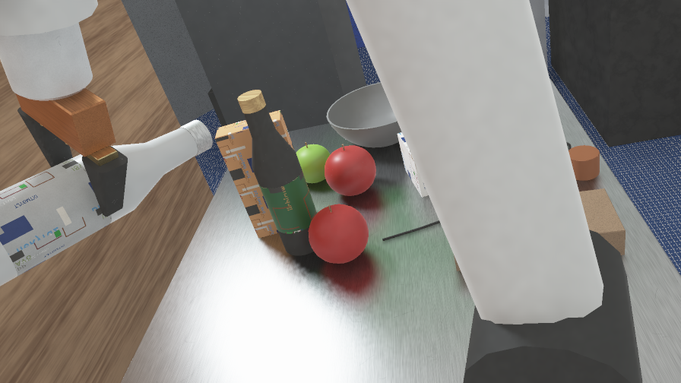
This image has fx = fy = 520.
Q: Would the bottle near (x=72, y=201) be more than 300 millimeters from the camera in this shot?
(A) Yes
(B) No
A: A
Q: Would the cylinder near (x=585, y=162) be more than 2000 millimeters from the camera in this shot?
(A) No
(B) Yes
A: A
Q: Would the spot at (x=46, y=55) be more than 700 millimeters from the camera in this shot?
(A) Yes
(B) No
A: B
